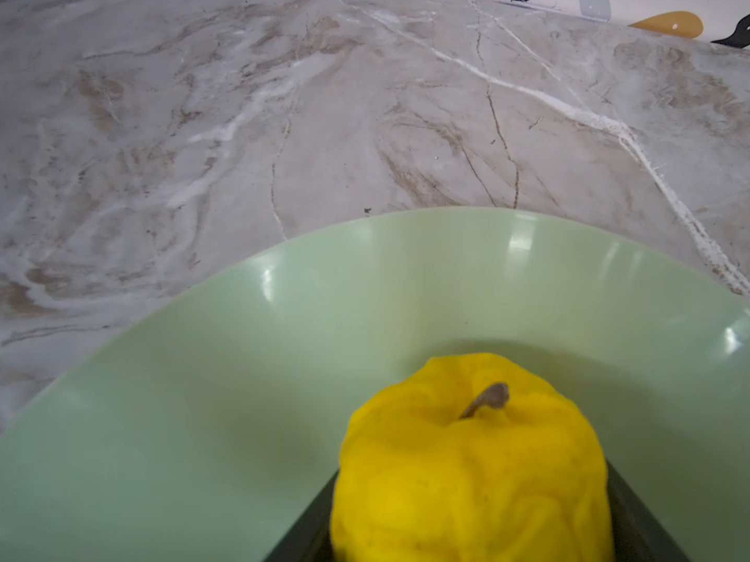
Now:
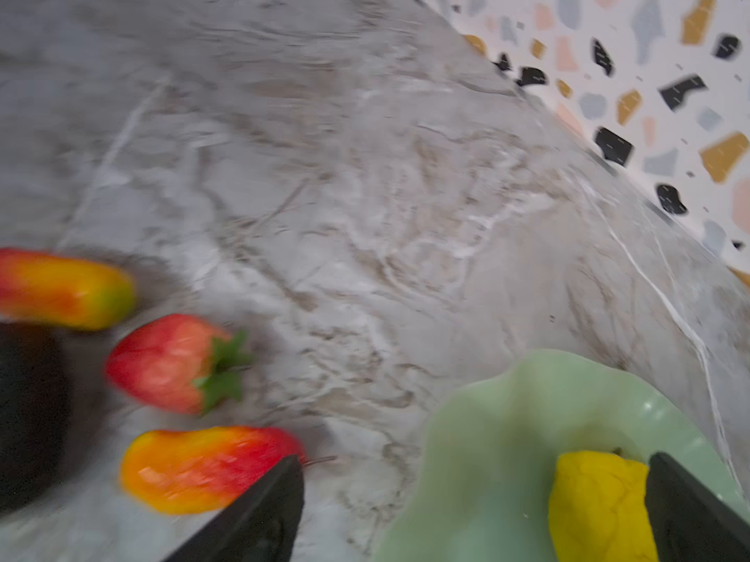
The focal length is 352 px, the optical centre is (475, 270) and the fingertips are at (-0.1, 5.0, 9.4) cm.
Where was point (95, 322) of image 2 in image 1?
out of view
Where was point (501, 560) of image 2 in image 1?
out of view
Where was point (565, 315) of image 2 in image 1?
[390, 196]
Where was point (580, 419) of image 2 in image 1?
[410, 342]
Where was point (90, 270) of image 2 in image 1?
out of view
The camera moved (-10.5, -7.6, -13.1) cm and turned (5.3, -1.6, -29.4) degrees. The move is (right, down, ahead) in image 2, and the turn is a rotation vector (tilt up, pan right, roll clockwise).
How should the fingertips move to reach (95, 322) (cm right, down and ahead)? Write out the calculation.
Match in image 1: out of view, so can't triangulate
Depth ≈ 21.0 cm
Right of the camera ≈ -22.8 cm
Down from the camera ≈ 3.0 cm
From the fingertips = (right, down, depth) - fingertips = (-22.8, 3.0, 21.0) - (-0.1, 5.0, 9.4) = (-22.7, -2.0, 11.6) cm
If I closed now, would that point be between the fingertips? no
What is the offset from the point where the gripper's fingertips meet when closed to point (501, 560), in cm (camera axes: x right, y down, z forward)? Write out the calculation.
Match in image 1: out of view, so can't triangulate
Depth ≈ 21.7 cm
Right of the camera ≈ 1.6 cm
Down from the camera ≈ 16.8 cm
From the fingertips = (right, down, depth) - fingertips = (1.6, 16.8, 21.7) - (-0.1, 5.0, 9.4) = (1.7, 11.8, 12.3) cm
If I closed now, would that point be between the fingertips? no
